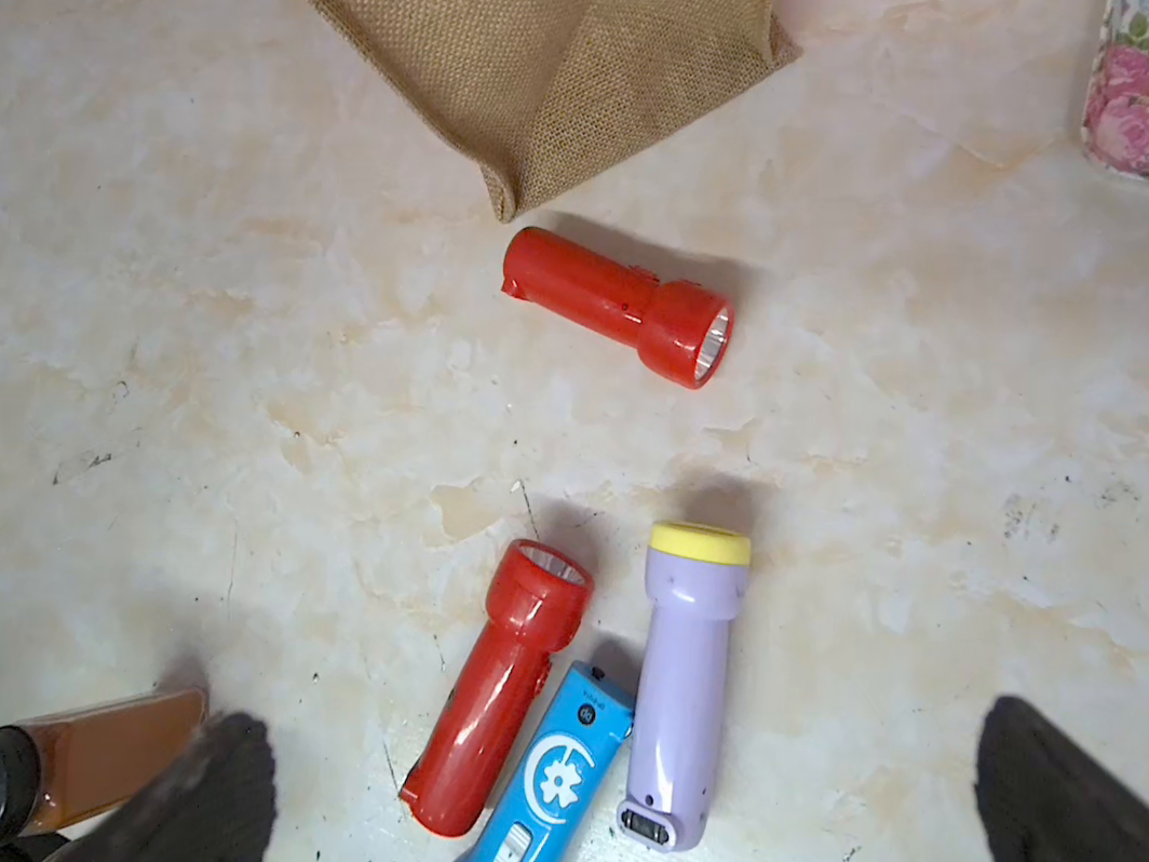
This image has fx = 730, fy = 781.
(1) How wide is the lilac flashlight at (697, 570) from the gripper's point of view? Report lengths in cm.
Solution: 3.5 cm
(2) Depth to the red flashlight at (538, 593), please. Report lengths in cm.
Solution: 32.6 cm
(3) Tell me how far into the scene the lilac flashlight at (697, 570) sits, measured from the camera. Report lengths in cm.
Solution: 30.9 cm
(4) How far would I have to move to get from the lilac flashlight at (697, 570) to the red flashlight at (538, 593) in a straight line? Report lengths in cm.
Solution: 7.3 cm
